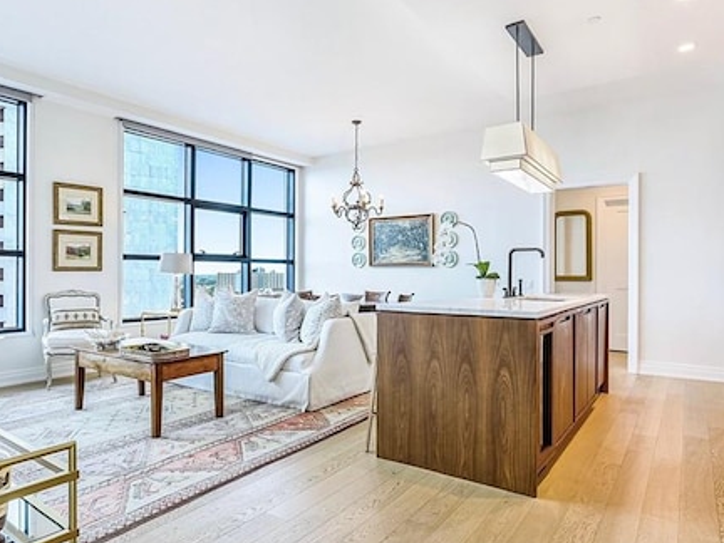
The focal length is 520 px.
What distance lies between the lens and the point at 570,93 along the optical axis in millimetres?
5304

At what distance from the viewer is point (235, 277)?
24.4ft

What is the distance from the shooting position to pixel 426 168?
24.0ft

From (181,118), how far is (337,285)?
330 centimetres

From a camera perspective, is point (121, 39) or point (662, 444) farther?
point (121, 39)

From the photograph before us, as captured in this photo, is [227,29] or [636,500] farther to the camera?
[227,29]

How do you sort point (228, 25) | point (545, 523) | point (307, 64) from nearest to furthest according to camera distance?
point (545, 523) → point (228, 25) → point (307, 64)

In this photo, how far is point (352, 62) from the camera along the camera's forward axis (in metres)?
4.61

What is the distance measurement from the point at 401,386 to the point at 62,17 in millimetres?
3540

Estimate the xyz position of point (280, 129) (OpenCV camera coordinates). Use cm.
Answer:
(-108, -185, 683)

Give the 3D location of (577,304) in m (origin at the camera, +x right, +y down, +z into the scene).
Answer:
(1.34, 0.21, 3.33)

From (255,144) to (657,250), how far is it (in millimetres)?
5120

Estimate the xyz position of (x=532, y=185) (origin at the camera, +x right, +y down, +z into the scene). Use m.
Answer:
(1.29, -0.66, 4.06)

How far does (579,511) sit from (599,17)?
9.86 feet

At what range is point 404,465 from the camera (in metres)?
2.87

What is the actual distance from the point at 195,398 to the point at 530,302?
275cm

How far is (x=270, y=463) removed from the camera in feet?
9.36

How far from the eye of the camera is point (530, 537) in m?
2.12

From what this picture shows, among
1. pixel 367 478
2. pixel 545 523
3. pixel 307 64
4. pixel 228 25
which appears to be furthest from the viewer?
pixel 307 64

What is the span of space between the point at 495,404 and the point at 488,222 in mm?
4451

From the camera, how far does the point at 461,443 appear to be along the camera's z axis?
2.70 metres

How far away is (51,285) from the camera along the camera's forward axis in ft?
16.9

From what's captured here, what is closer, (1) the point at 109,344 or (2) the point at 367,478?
(2) the point at 367,478
